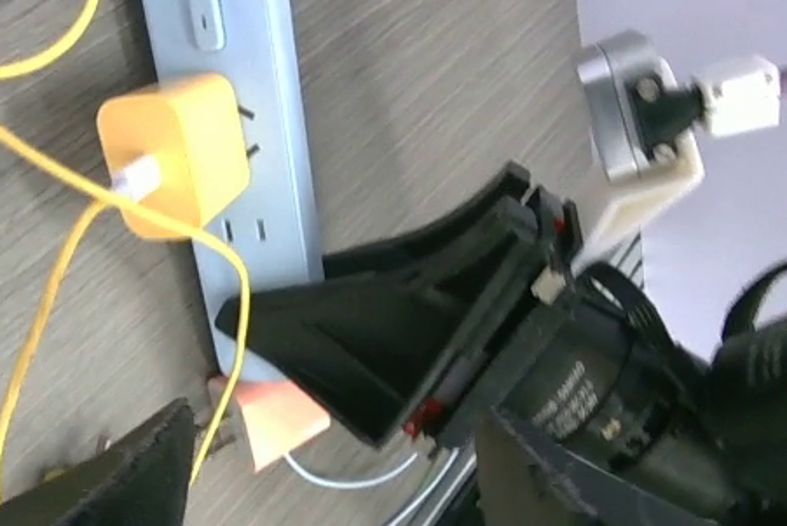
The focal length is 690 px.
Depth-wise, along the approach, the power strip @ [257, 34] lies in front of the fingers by 5.0 inches.
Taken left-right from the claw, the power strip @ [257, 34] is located 1.1 inches left.
